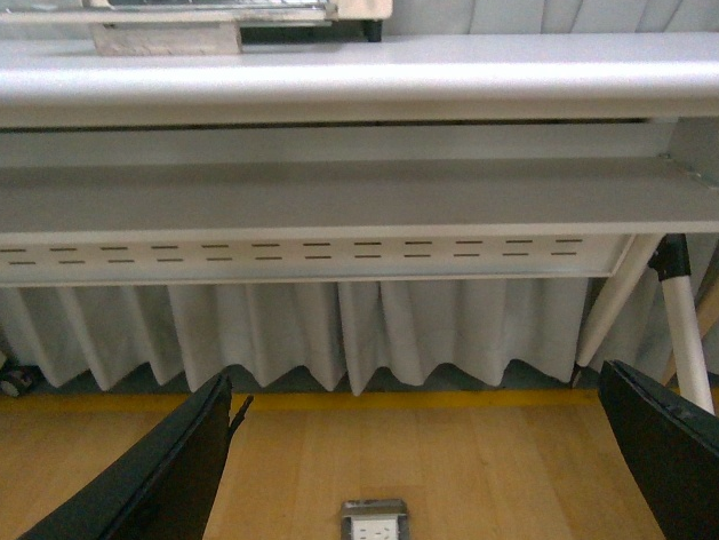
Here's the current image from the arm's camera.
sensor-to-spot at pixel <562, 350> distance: 921 mm
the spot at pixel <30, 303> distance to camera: 927 mm
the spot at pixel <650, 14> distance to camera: 646 mm
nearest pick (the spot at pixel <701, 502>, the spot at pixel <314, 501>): the spot at pixel <701, 502>
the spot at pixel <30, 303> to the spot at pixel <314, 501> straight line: 700 mm
